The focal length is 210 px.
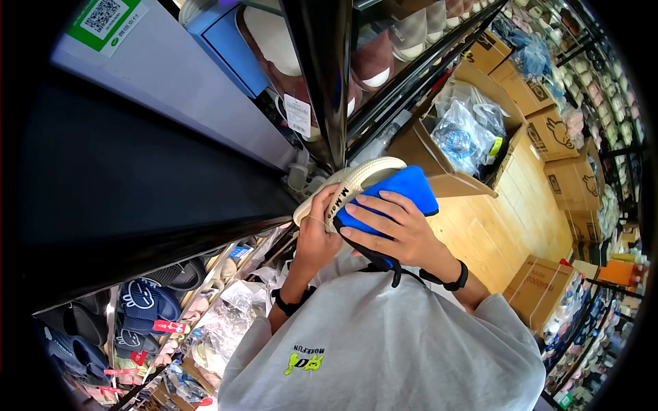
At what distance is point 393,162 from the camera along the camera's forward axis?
0.304 m

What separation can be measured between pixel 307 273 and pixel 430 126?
829 millimetres

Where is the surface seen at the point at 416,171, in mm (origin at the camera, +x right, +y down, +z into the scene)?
(119, -53, 291)

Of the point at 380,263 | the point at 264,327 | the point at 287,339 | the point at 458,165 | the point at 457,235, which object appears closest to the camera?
the point at 287,339

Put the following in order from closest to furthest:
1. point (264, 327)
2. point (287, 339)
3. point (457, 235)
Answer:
1. point (287, 339)
2. point (264, 327)
3. point (457, 235)

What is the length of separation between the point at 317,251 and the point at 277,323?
0.207m

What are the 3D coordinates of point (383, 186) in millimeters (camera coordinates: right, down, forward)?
(67, -29, 289)

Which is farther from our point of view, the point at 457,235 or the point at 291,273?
the point at 457,235

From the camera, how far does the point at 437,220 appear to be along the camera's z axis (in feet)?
5.142

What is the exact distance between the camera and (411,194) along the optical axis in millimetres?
288

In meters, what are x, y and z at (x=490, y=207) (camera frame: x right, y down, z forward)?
(1.400, 0.004, 1.530)

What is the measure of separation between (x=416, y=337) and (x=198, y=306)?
732 millimetres

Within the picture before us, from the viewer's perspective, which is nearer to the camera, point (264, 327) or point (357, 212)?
point (357, 212)

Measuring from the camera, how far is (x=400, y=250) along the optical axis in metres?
0.267

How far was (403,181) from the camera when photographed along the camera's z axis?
0.936 ft

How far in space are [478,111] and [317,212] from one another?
2.903ft

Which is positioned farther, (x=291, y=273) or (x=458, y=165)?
(x=458, y=165)

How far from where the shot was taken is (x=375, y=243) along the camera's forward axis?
10.70 inches

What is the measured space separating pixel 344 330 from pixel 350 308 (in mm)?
58

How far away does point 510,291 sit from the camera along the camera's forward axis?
57.28 inches

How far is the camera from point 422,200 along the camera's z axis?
11.56 inches

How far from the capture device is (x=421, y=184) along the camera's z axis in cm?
29.1

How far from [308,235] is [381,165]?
0.155m
